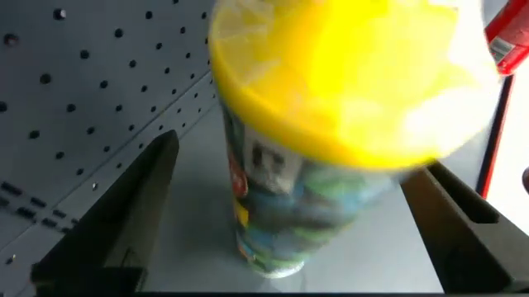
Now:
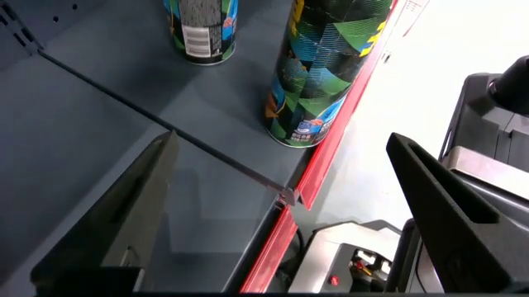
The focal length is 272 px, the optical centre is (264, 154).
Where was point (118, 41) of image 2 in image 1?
[173, 214]
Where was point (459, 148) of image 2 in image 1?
out of view
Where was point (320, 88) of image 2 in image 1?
out of view
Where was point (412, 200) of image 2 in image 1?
on the gripper
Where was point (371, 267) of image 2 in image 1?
out of view
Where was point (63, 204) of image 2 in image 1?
out of view
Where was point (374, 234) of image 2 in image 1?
out of view
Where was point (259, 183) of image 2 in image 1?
out of view
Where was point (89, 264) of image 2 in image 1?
on the gripper
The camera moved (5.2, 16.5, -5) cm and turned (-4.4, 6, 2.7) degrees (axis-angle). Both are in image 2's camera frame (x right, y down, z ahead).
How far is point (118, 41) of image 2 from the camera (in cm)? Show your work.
Match in image 1: (173, 214)
Lens distortion: small
Corrected for the turn = (173, 214) rotated by (4.4, -6, -2.7) degrees = (144, 199)
Parallax in y = 199 - 41 = 158 px
Pixels from centre = 199 - 154 = 45 px
Depth = (focal length * move down - pixels from centre * move ahead) / parallax = (272 * 16.5 - 45 * (-5)) / 158 = (4488 - (-225)) / 158 = 4713 / 158 = 29.8 cm
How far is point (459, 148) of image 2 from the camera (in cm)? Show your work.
Match in image 1: out of view, so can't triangulate
Depth by eye: about 44.9 cm
